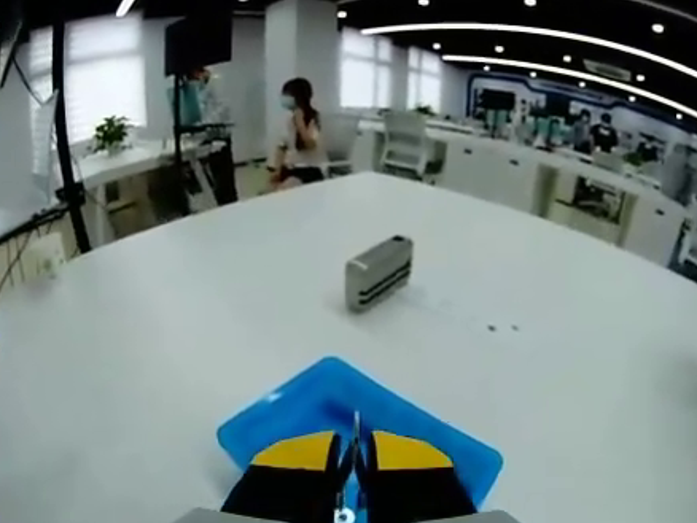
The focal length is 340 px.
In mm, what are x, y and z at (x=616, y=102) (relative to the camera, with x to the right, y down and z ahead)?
(4589, -2774, 3921)

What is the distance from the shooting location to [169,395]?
11.10 inches

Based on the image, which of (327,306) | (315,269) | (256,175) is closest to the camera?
(327,306)

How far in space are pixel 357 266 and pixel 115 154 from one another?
279.3 cm

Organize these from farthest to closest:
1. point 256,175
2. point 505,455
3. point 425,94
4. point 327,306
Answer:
point 425,94
point 256,175
point 327,306
point 505,455

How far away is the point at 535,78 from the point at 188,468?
6.852m

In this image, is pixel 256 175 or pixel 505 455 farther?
pixel 256 175

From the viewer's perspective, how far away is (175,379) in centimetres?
30.2

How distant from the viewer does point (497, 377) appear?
31.9 cm

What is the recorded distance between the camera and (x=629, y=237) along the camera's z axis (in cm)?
178.8

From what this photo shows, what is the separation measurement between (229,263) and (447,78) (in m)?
6.741

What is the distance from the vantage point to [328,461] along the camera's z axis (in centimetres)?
8.1

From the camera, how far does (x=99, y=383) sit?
0.277 metres

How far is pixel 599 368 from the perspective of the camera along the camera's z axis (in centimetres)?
31.7

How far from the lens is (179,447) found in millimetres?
232

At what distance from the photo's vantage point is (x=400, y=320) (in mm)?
410

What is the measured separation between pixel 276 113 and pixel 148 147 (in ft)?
6.956

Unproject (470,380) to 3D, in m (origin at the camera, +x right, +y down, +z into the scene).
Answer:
(0.126, 0.123, 0.318)

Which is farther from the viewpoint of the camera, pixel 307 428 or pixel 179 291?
pixel 179 291

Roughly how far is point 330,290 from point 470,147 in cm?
240.9

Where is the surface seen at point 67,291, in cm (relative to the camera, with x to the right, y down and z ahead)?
(-48.1, 4.8, 42.8)

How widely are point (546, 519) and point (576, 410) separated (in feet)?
0.439

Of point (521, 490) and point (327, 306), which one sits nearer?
point (521, 490)
